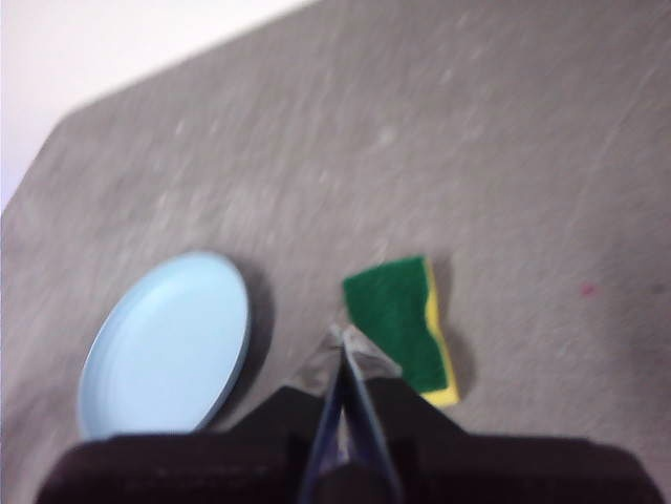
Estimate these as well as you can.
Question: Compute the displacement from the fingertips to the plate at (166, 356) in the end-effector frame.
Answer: Left by 17.1 centimetres, down by 18.9 centimetres, forward by 27.6 centimetres.

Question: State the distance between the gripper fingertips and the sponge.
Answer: 20.3 centimetres.

